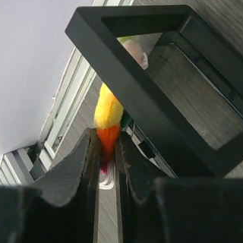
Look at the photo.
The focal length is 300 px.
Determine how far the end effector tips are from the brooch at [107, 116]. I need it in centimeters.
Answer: 2.7 centimetres
